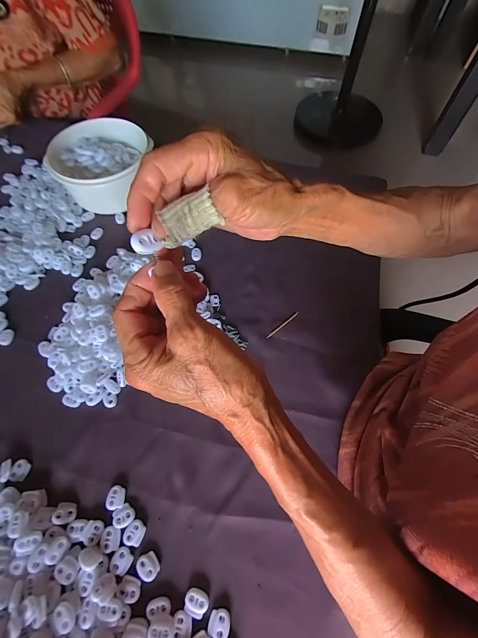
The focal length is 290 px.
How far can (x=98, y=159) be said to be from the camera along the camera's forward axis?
18.78 inches

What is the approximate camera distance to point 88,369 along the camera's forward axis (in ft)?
1.180

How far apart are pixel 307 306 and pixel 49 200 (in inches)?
18.48

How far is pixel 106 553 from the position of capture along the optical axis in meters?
0.288

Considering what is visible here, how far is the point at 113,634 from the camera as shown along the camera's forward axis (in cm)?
26.1

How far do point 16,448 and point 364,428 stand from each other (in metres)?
0.397

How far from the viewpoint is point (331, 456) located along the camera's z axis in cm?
33.4

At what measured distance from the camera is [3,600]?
25.9cm

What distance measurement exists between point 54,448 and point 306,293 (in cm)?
37.6

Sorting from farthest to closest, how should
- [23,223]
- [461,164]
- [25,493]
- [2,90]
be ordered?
[461,164]
[2,90]
[23,223]
[25,493]

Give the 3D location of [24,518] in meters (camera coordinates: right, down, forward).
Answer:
(-0.212, 0.197, 0.289)

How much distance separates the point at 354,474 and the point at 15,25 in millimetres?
887

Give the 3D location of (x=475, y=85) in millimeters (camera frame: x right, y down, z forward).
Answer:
(895, -880, 1102)

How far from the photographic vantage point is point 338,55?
1.624 metres

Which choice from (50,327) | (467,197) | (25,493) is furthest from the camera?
(50,327)

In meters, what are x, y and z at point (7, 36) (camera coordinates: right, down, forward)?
(-0.418, -0.510, 0.527)

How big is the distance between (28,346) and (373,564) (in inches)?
17.00

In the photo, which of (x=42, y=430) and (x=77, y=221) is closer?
(x=42, y=430)

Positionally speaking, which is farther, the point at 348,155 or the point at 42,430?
the point at 348,155

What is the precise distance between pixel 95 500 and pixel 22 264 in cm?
34.6

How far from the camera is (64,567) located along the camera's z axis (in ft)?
0.909

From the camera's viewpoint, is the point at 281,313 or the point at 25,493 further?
the point at 281,313

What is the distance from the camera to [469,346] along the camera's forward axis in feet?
0.852
